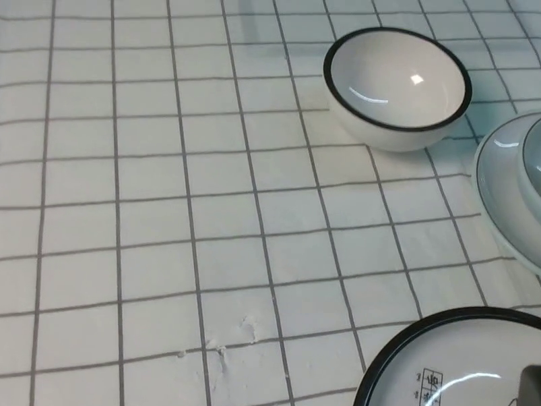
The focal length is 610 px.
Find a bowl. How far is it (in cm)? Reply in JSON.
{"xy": [398, 83], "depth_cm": 49.3}
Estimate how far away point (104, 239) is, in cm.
40.5
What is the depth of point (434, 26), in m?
0.58
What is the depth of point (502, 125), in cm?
49.3
